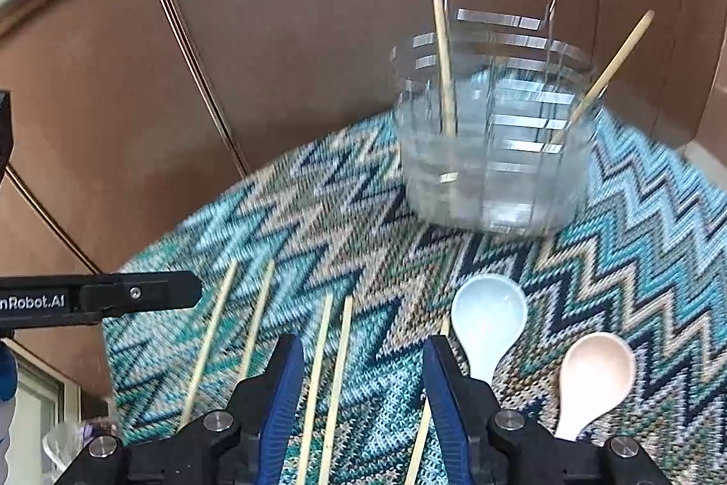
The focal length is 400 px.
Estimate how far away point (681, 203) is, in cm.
28.7
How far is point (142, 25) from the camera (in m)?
0.29
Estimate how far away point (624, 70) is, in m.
0.56
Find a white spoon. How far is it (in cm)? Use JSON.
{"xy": [488, 310], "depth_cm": 24.9}
